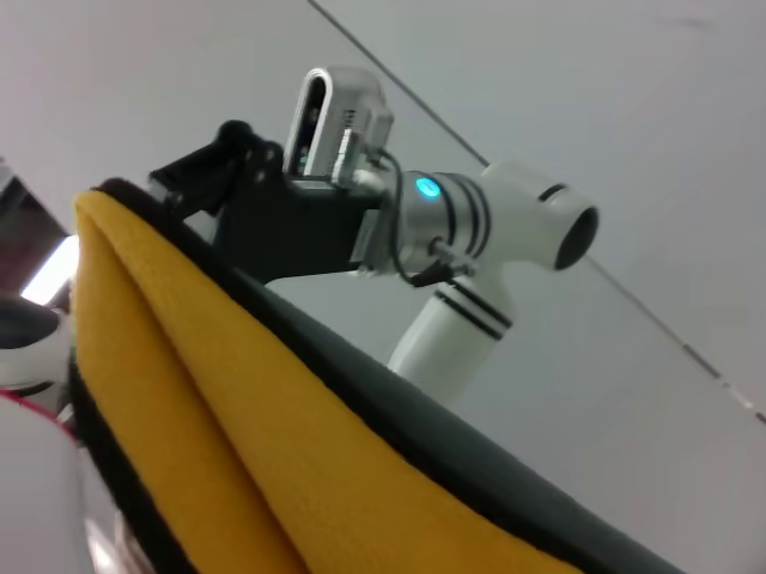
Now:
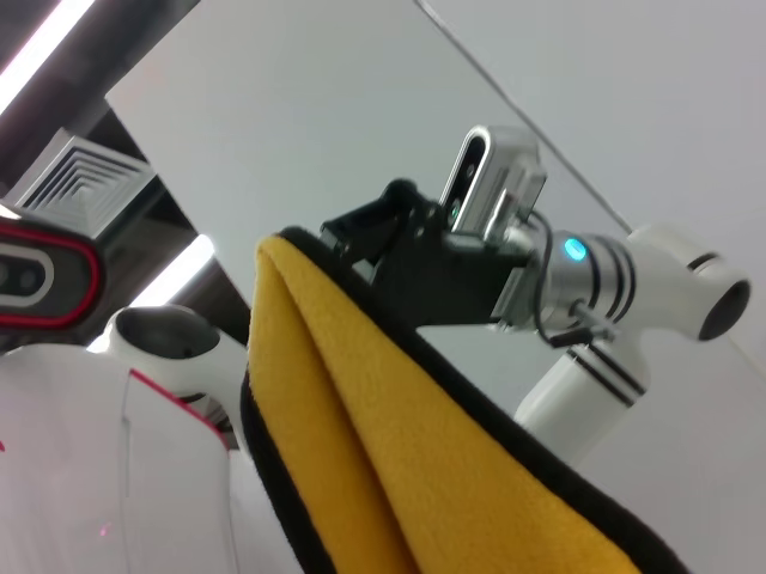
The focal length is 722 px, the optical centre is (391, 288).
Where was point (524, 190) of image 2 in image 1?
[373, 131]
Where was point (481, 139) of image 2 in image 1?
[321, 80]
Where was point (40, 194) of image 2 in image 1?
out of view
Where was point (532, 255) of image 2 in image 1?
[384, 195]
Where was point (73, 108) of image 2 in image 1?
out of view
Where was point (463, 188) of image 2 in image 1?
[309, 133]
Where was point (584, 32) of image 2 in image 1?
out of view
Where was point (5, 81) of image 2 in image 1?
out of view
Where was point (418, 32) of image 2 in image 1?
out of view
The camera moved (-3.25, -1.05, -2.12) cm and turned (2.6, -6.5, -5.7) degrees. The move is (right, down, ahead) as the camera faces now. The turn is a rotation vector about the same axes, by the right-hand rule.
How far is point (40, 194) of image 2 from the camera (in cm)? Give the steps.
Match in image 1: out of view, so can't triangulate
Depth by eye ≈ 298.7 cm
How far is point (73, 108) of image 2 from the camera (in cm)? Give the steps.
Match in image 1: out of view, so can't triangulate
Depth by eye ≈ 331.9 cm
